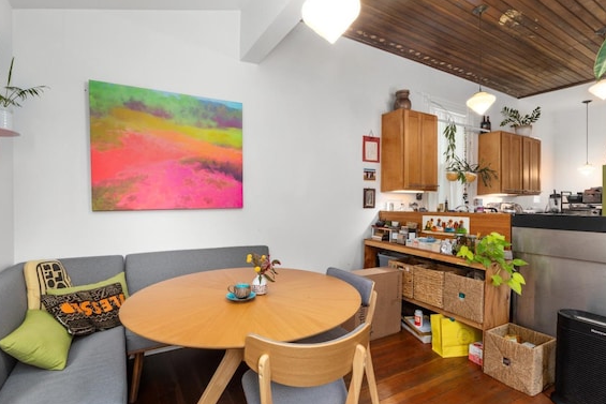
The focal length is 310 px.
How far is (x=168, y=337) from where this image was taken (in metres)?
1.21

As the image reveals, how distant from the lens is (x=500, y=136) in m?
4.73

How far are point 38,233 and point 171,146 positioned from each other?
1126 mm

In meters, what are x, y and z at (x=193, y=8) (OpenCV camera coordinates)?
(-0.93, -1.65, 2.65)

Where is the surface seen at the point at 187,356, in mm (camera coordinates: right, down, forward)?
(-962, 1281, 2513)

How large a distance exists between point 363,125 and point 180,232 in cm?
238

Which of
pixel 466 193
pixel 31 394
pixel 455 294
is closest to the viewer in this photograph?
pixel 31 394

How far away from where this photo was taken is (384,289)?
2.99 m

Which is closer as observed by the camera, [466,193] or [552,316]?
[552,316]

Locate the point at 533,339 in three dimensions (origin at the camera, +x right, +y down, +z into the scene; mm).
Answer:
(1739, 1040, 2375)

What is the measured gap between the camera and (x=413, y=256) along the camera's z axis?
11.4 ft

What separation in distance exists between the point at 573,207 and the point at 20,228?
643cm

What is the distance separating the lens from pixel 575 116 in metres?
6.06

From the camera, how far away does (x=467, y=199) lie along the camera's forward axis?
479 centimetres

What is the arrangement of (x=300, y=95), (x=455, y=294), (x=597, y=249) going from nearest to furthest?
(x=597, y=249), (x=455, y=294), (x=300, y=95)

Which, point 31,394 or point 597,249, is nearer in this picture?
point 31,394

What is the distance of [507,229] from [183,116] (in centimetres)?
285

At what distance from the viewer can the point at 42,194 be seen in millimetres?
2180

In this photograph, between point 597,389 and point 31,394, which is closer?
point 31,394

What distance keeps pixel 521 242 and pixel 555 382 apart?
988 mm

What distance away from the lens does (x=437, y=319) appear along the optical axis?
9.04 ft

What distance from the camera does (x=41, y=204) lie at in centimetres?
218

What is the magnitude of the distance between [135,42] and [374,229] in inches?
118
